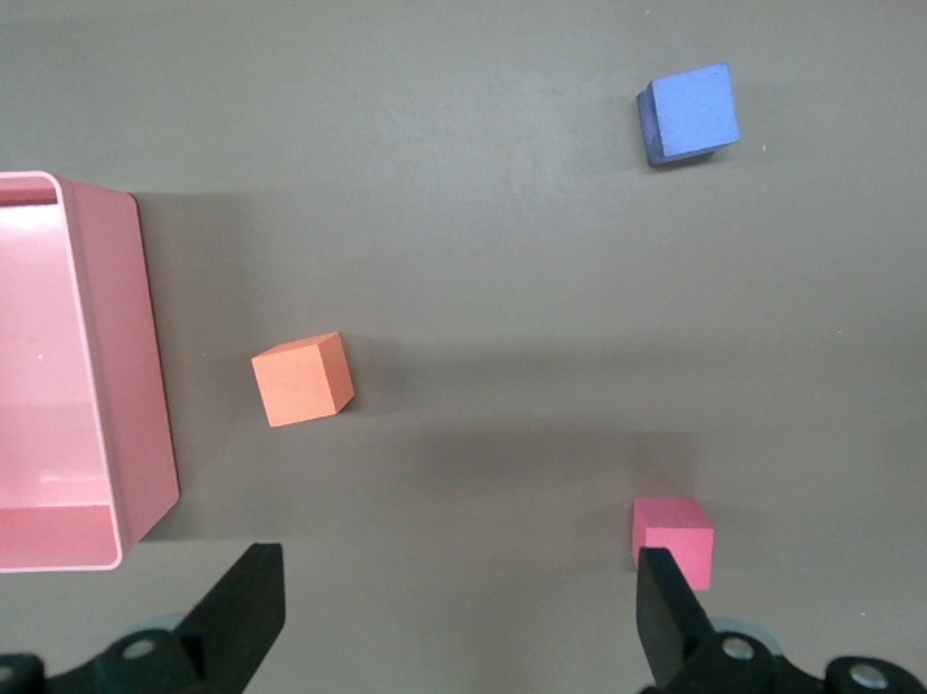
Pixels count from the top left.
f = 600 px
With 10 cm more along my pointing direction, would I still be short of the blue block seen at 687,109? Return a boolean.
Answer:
True
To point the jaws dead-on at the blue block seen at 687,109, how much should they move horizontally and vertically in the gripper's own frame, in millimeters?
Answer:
Shift 152 mm right and 207 mm up.
